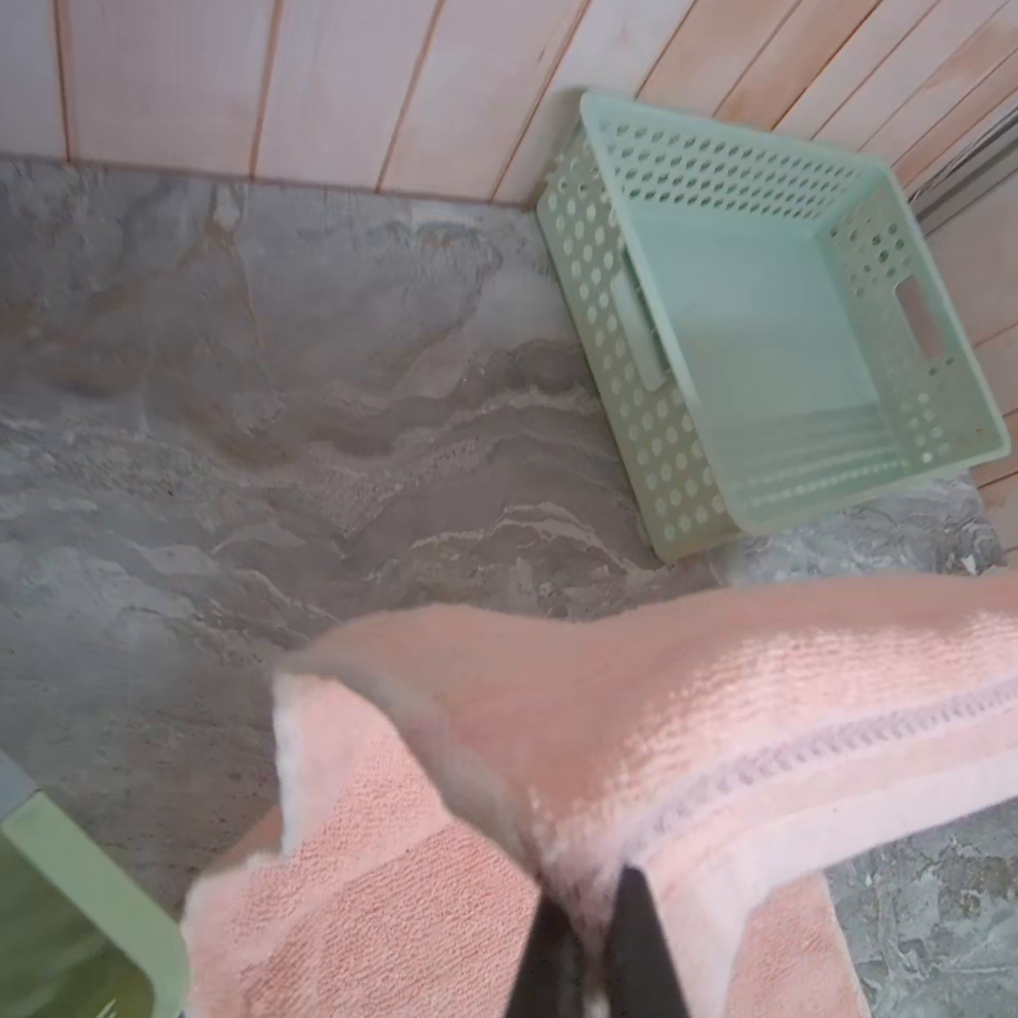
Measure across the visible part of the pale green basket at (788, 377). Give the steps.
True size ≈ 28.0 cm
Opposite edges: (700, 117), (836, 509)
Size in the image = √((836 − 700)² + (509 − 117)²) = 415 px
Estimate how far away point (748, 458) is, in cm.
49.6
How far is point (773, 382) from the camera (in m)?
0.54
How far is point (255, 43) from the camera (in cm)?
29.9
